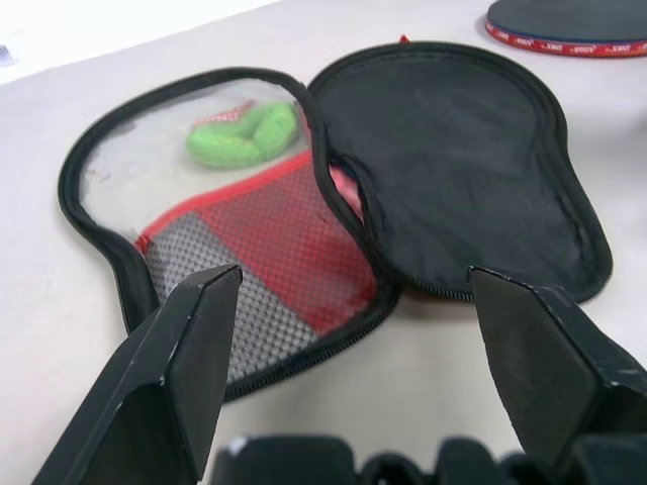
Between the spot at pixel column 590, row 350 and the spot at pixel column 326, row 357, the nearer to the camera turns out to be the spot at pixel column 590, row 350.
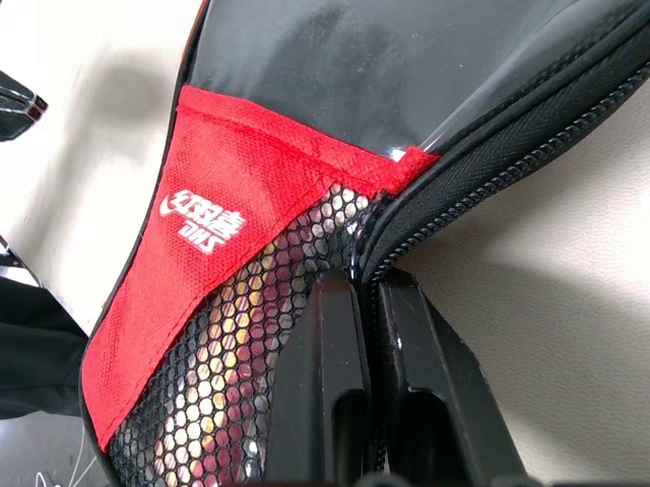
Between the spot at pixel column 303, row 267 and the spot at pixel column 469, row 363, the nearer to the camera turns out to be the spot at pixel column 469, row 363.
